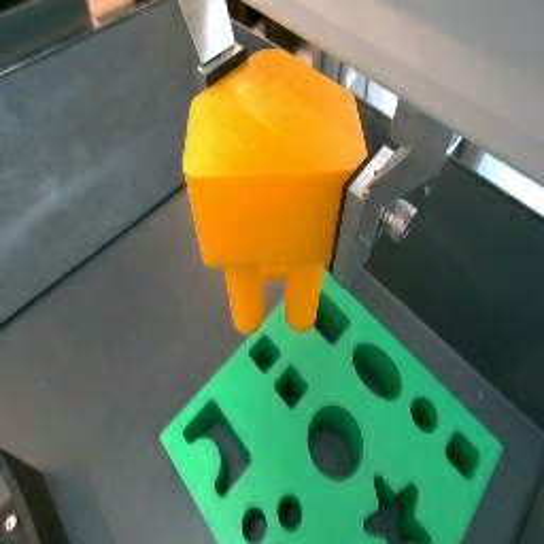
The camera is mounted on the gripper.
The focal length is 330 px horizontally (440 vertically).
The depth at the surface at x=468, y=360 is 38.8 cm.
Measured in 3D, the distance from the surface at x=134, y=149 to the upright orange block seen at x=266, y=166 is 46.5 cm.
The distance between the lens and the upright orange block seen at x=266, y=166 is 11.3 cm.
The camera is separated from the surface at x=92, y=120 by 46.3 cm.
